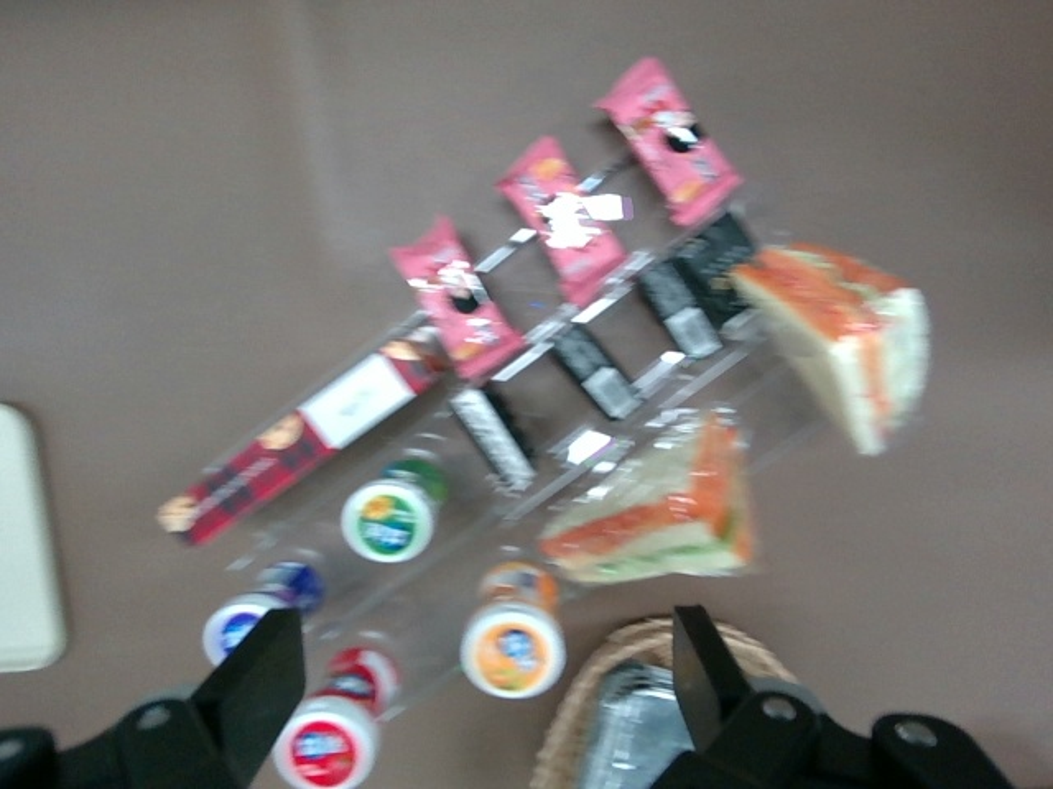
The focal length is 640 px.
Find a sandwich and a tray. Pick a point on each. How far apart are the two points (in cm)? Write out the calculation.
Sandwich: pixel (839, 339), depth ~ 31.9 cm
Tray: pixel (20, 543), depth ~ 60.9 cm
Offset across the image ~ 67.5 cm
Depth offset = 60.9 - 31.9 = 29.0 cm
Straight-line distance = sqrt(offset across the image**2 + depth offset**2) = sqrt(67.5**2 + 29.0**2) = 73.5 cm
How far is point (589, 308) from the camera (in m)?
0.558
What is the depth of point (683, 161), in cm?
48.9
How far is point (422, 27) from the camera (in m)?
0.545
